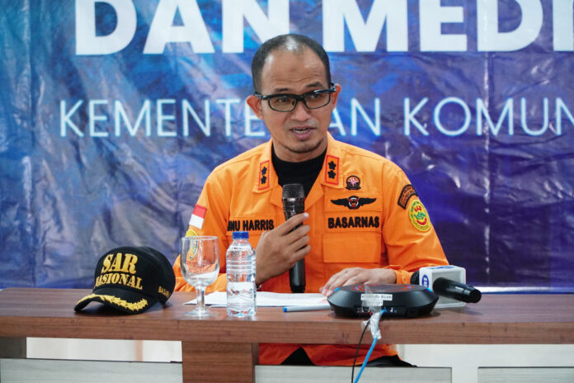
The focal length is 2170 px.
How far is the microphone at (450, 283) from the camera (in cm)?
431.0
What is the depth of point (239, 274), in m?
4.141
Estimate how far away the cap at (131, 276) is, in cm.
429.0
